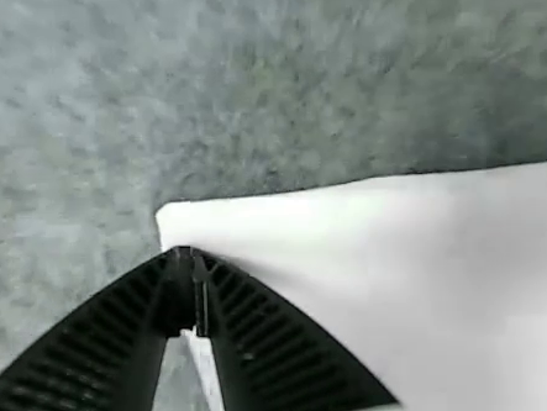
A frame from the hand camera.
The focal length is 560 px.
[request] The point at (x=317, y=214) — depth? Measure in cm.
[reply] 12 cm.
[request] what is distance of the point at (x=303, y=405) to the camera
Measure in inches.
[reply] 3 in.
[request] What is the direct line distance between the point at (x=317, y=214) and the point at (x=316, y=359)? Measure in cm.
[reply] 3 cm.
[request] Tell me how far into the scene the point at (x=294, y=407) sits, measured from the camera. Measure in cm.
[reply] 9 cm.
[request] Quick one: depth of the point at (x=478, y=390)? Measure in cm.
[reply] 14 cm.
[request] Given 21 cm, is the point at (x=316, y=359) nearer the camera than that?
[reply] Yes.
